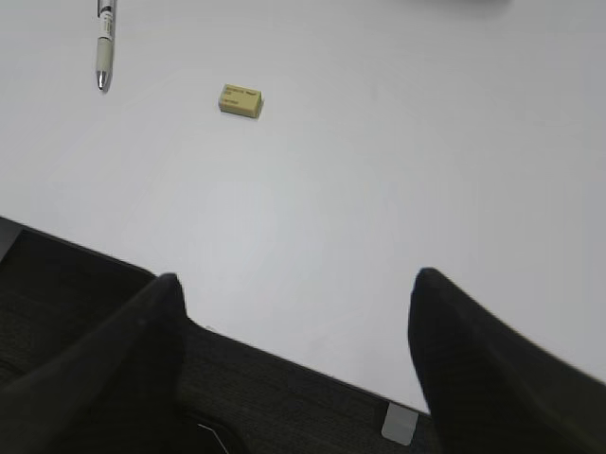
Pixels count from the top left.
If a text caption were centered exactly between the eraser at (239, 99) and the white pen at (101, 13), on which side of the caption would the white pen at (101, 13) be: right or left? Left.
For an observer opposite the camera and looking at it, does the white pen at (101, 13) appear to the left of the eraser at (239, 99)? No.
Cropping away the upper part of the picture bit by bit, which of the white pen at (101, 13) or the eraser at (239, 99) is the last to remain? The eraser.
